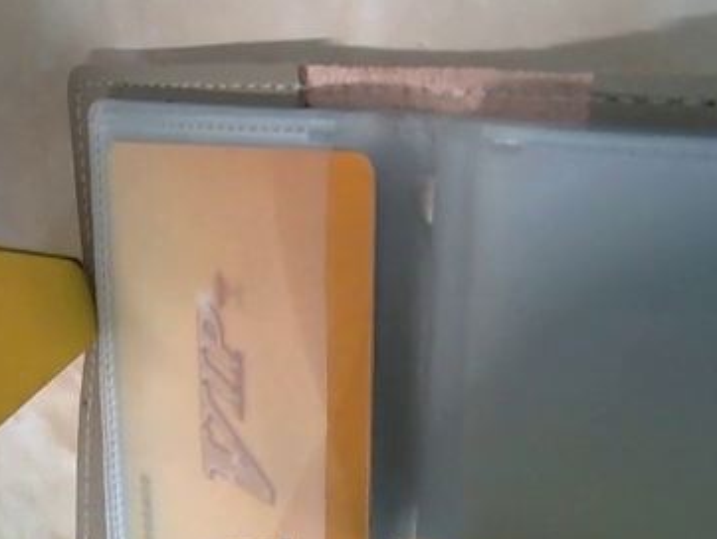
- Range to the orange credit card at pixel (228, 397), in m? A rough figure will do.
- 0.12 m.
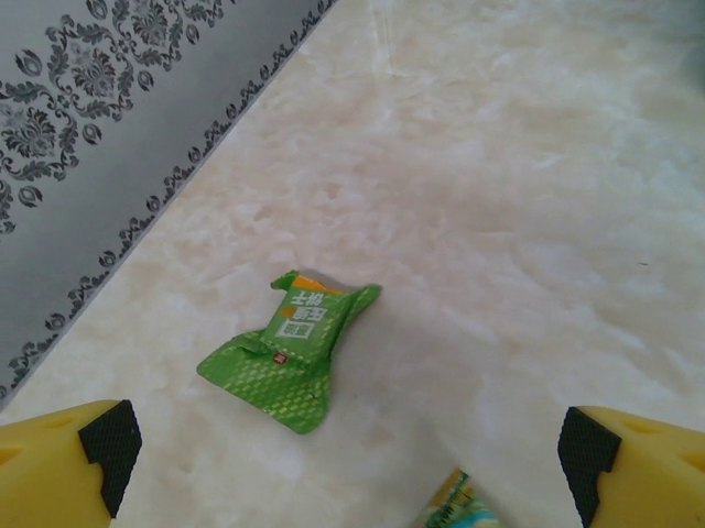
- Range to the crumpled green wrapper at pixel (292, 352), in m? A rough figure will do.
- 0.21 m.
